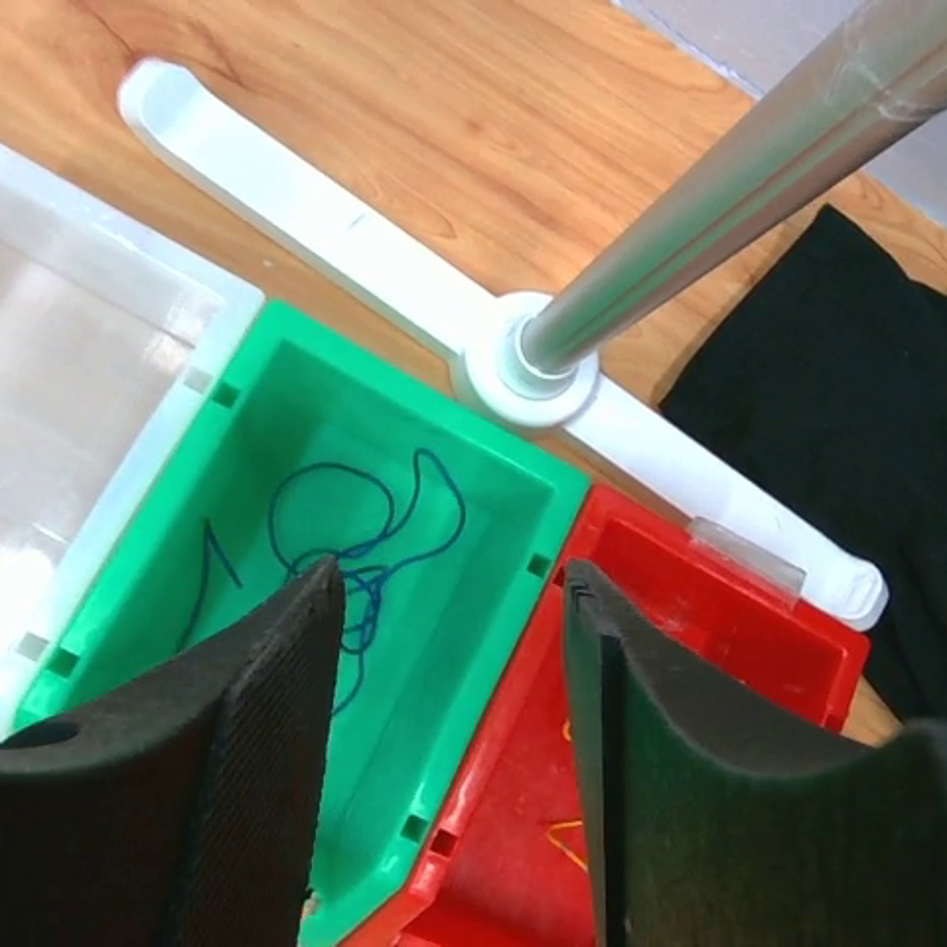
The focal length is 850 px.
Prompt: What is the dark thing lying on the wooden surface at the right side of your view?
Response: It is a piece of black fabric.

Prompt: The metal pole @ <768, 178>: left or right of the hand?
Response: right

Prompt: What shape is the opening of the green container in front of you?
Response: It is roughly rectangular.

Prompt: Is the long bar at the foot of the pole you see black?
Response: No, it's white.

